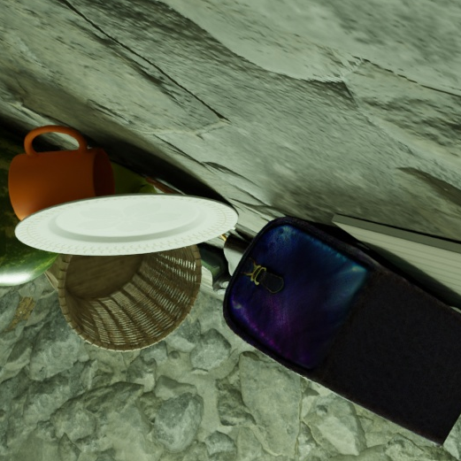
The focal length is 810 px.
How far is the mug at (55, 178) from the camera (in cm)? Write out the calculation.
Edges: (8, 190), (110, 162)
Physical size parallel to the image plane ≈ 11.8 cm
Apparent size = √((110 − 8)² + (190 − 162)²) = 106 px
Distance = focal length × physical size / apparent size = 810 × 11.8 / 106 = 90.2 cm
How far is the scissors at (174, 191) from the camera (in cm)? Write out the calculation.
Edges: (145, 178), (234, 212)
Physical size parallel to the image plane ≈ 11.1 cm
Apparent size = √((234 − 145)² + (212 − 178)²) = 95 px
Distance = focal length × physical size / apparent size = 810 × 11.1 / 95 = 94.6 cm
